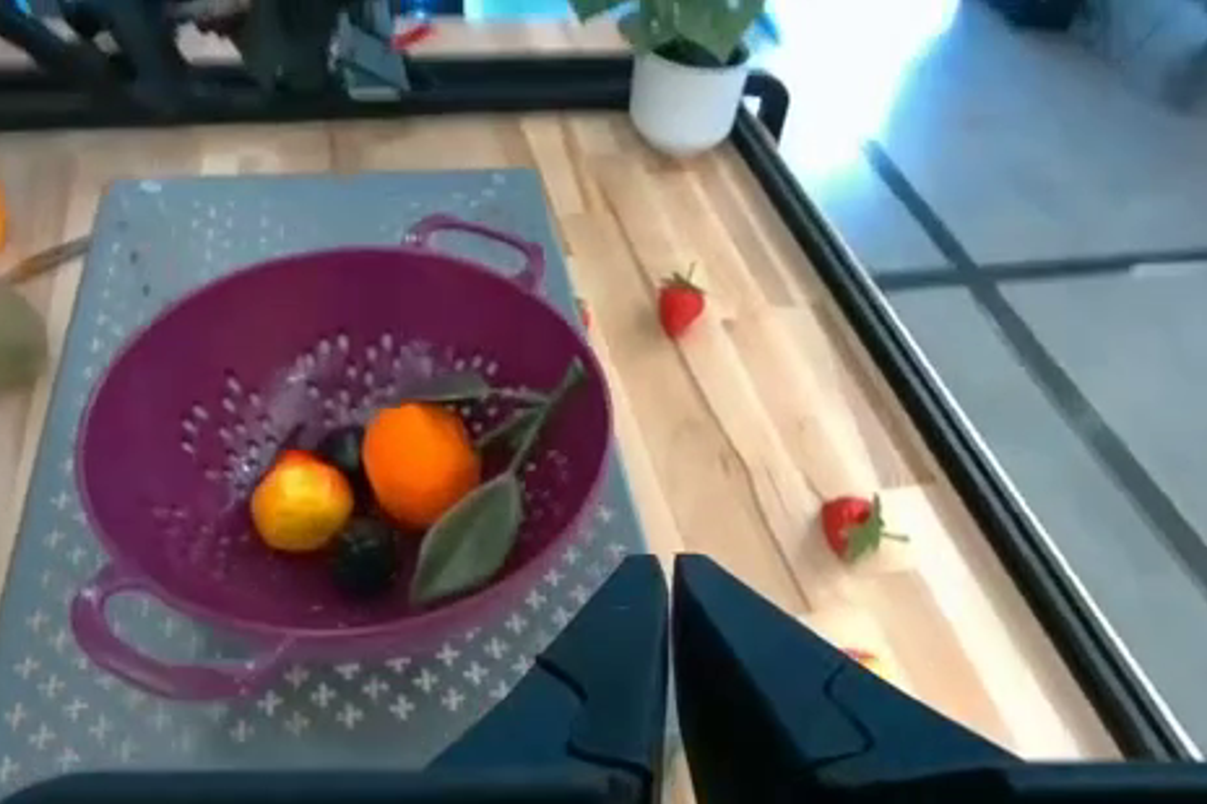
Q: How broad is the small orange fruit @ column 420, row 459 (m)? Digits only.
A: 0.035
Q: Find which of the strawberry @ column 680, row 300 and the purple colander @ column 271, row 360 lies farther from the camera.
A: strawberry
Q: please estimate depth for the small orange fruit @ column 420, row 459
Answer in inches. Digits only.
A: 10.6
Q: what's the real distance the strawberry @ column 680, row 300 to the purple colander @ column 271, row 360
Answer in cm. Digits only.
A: 33.7
